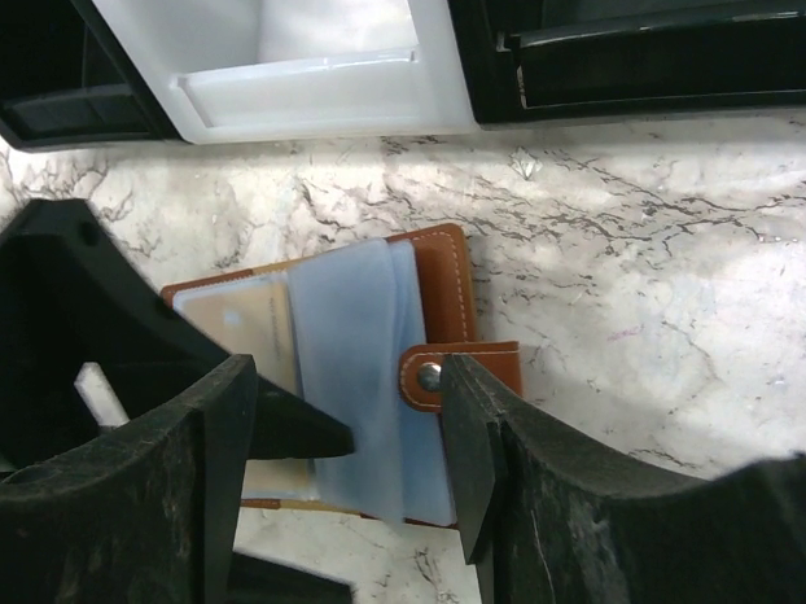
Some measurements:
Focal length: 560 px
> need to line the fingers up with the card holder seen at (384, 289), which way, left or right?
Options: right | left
right
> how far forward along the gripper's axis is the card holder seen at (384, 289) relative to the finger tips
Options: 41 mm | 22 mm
41 mm
